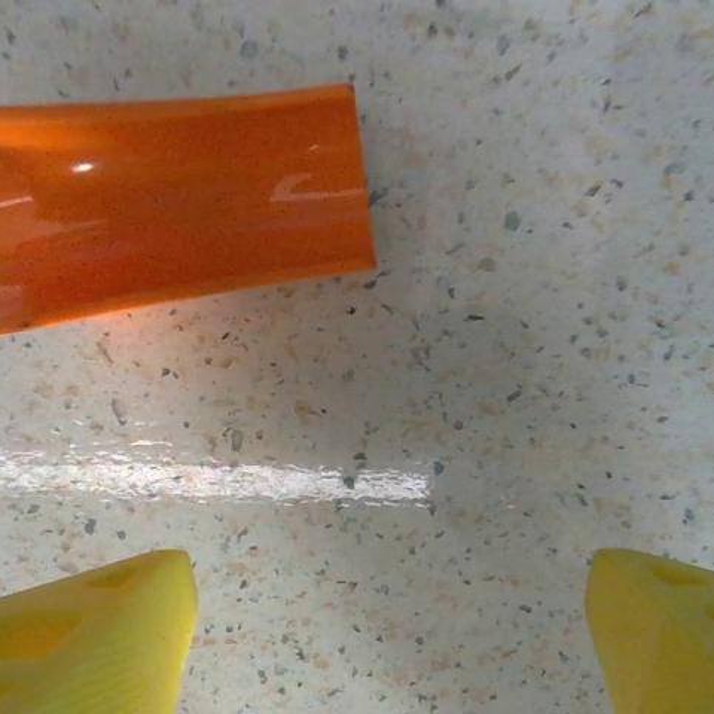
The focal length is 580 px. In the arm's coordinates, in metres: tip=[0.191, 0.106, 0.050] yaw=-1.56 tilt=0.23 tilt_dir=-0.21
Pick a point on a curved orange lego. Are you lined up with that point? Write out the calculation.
Curved orange lego: pixel (116, 207)
Spot straight below the gripper: (379, 468)
Gap right in the image ≈ -0.044 m
Gap up in the image ≈ 0.058 m
Image right, in the arm's axes = (cos(yaw), sin(yaw)) = (cos(-1.56), sin(-1.56)) = (0.011, -1.000)
Image up, in the arm's axes = (-sin(yaw), cos(yaw)) = (1.000, 0.011)
Move = gap right * image right + gap up * image up = -0.044 * (0.011, -1.000) + 0.058 * (1.000, 0.011) = (0.058, 0.045) m
Target = tip + move = (0.191, 0.106) + (0.058, 0.045) = (0.249, 0.151) m
Distance to move = sqrt(0.058^2 + 0.045^2) = 0.073 m
Lined up (within 0.02 m)? 0.073 >= 0.02, so no
